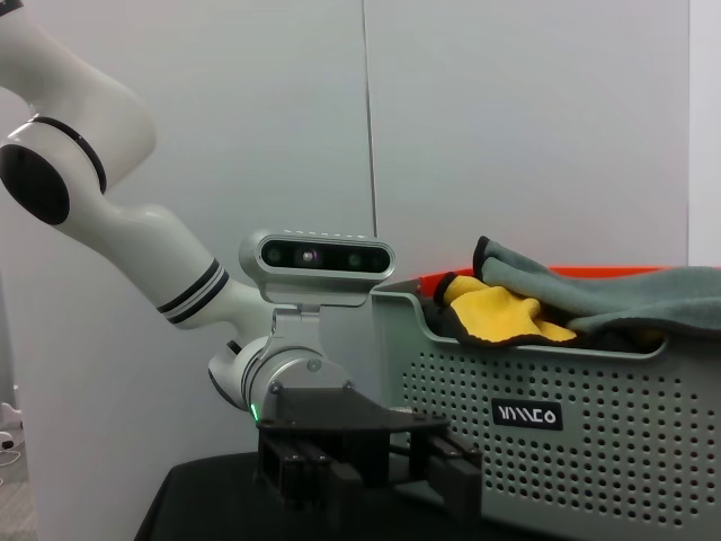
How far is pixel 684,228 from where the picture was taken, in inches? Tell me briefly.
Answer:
Looking through the camera, pixel 684,228 is about 33 in away.
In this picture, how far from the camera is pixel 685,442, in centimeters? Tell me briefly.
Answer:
The z-distance from the camera to pixel 685,442 is 47 cm.
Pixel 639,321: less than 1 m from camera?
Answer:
yep
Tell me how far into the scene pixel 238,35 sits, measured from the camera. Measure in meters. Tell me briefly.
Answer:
Seen from the camera, pixel 238,35 lies at a depth of 0.71 m.
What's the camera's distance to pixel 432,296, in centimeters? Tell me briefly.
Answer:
The range from the camera to pixel 432,296 is 71 cm.
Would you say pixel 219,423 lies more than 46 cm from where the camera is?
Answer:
yep
